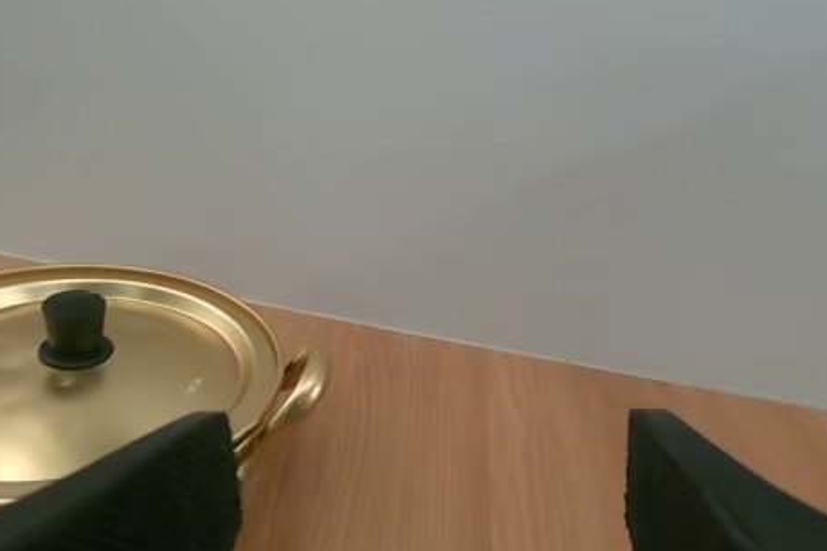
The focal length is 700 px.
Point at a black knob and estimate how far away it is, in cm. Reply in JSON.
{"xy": [76, 332], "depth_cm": 26.1}
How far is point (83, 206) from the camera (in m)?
0.465
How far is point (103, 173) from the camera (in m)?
0.456
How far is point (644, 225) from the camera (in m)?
0.487
